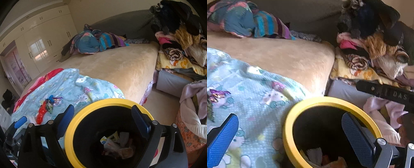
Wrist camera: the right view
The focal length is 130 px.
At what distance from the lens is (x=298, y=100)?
374 millimetres

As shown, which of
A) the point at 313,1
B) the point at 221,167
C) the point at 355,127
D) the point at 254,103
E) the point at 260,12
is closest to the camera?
the point at 355,127

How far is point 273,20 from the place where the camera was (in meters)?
1.070

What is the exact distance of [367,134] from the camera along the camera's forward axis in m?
0.084

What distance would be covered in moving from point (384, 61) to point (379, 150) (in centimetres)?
101.0

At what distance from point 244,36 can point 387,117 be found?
4.166 ft

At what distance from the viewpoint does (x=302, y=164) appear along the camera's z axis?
0.623 feet

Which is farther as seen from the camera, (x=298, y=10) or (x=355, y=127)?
(x=298, y=10)

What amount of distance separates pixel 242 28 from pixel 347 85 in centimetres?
100.7

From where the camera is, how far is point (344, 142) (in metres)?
0.406

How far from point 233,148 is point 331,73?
0.957m

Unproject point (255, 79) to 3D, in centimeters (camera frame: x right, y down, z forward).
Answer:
(-18.3, -1.6, 39.5)

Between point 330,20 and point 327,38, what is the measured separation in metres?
0.226

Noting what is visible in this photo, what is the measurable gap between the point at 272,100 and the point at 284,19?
1507 millimetres

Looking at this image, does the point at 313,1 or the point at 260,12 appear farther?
the point at 313,1

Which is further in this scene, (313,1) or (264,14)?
(313,1)

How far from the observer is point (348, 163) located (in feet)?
1.146

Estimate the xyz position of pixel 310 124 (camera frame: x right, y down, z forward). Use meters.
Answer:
(0.004, 0.133, 0.401)

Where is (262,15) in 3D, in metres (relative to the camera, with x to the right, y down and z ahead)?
(-0.460, -0.688, 1.064)

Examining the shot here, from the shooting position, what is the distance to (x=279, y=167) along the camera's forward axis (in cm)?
21.8

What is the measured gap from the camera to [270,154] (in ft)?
0.695

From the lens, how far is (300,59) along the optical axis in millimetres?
744

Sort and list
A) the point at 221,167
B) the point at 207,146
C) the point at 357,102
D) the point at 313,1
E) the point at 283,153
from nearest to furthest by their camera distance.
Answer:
the point at 207,146 → the point at 221,167 → the point at 283,153 → the point at 357,102 → the point at 313,1
